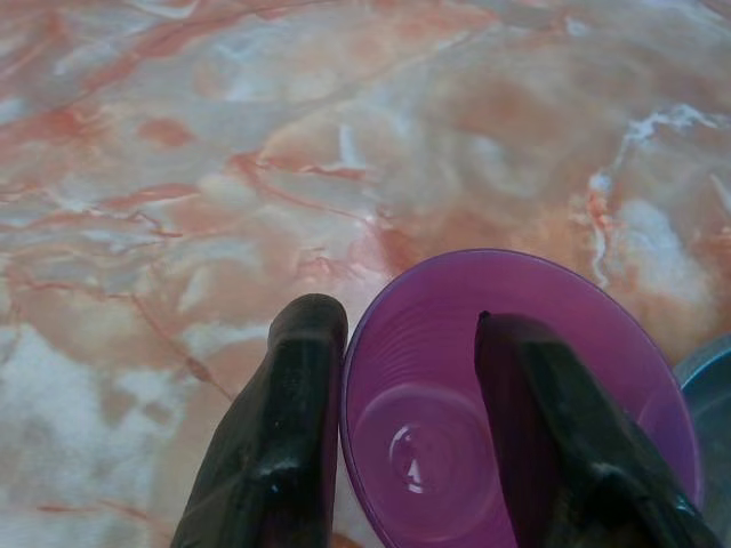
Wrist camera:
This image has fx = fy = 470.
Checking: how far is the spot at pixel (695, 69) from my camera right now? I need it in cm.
around 31.0 cm
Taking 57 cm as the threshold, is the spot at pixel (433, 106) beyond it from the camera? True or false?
false
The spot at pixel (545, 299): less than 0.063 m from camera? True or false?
false
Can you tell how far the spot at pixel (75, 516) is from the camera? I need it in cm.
around 14.9 cm
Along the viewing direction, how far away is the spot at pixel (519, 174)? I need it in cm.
around 24.4 cm
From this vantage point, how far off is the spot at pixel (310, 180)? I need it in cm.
around 22.9 cm
